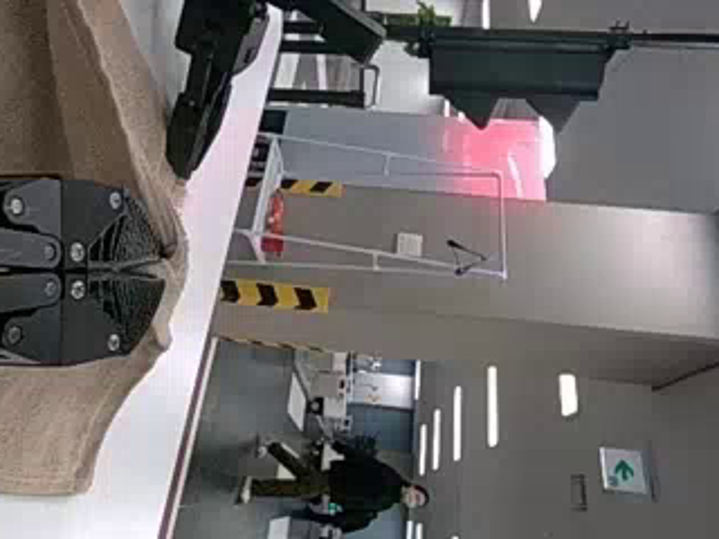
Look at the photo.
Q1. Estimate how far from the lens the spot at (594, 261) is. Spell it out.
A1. Eight feet.

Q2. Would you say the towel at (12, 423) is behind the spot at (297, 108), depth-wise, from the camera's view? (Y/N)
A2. N.

